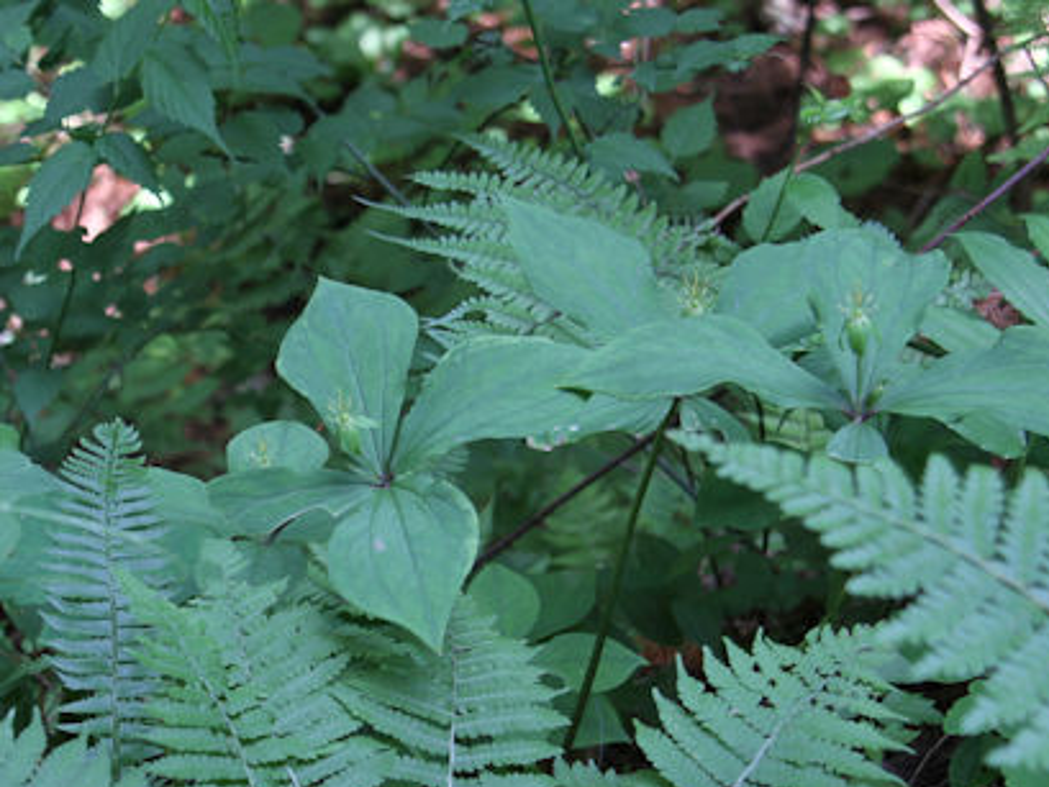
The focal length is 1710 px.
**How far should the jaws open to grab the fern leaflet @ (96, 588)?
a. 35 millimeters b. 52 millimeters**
b. 52 millimeters

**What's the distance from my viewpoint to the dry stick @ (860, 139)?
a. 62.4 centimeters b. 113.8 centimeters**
b. 113.8 centimeters

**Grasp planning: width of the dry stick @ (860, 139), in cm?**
0.6 centimeters.

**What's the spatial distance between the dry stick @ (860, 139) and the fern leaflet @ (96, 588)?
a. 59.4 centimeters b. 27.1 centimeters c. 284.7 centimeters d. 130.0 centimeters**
a. 59.4 centimeters

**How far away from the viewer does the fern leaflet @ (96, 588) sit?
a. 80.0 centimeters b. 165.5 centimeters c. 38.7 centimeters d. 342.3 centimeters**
a. 80.0 centimeters

